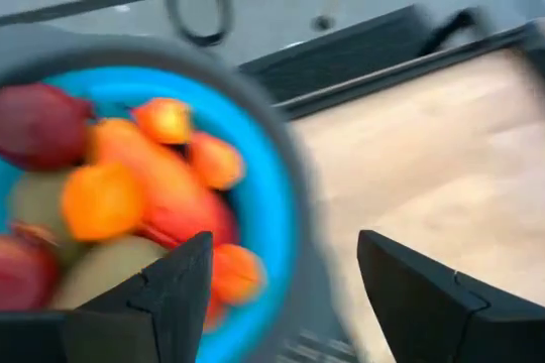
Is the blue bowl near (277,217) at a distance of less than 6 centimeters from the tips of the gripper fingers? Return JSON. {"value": false}
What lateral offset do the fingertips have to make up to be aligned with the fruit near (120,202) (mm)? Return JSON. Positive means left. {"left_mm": 75}
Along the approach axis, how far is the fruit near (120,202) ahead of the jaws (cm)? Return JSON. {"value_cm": 5.0}
